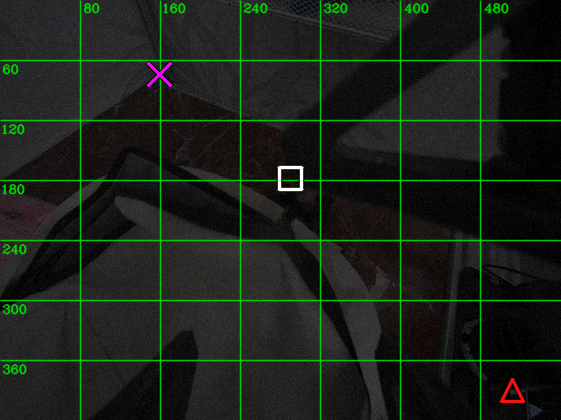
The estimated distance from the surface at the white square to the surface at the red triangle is 358 mm.
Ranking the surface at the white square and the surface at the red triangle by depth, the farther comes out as the surface at the red triangle.
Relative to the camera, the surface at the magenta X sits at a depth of 628 mm.
